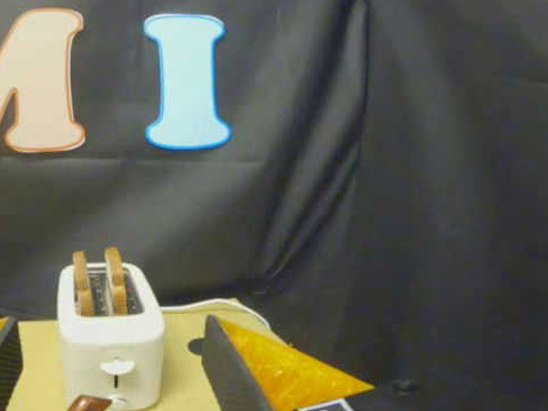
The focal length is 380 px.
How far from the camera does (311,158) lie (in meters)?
0.846

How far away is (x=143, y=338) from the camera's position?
35.7 cm

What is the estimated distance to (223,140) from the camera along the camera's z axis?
753mm

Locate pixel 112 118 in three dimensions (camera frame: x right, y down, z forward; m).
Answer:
(-0.298, -0.189, 0.632)

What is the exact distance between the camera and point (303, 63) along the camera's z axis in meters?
0.792

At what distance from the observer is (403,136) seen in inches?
31.72

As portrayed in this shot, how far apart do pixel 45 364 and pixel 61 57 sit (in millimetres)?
622

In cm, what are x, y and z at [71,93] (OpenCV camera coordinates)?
(-36.3, -24.0, 58.0)

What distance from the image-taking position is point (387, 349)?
80.7 centimetres

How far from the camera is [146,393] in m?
0.383

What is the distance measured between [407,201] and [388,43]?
409 millimetres

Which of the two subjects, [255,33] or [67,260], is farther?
[255,33]

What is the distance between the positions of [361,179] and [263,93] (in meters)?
0.335

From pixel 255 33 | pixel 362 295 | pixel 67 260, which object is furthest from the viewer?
pixel 362 295

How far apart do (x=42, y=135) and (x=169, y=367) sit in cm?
51.8

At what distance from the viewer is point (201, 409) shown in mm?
431

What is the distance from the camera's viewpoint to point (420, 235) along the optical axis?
2.555 feet

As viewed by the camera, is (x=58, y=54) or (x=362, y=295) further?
(x=362, y=295)

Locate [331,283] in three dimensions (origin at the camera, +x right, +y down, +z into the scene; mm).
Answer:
(158, 219, 924)

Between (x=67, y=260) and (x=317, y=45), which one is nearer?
(x=67, y=260)

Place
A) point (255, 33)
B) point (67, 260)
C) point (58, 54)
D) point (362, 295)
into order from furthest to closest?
point (362, 295) > point (255, 33) > point (67, 260) > point (58, 54)

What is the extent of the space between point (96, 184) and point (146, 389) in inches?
17.80

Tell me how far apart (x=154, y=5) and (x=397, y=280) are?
847 millimetres
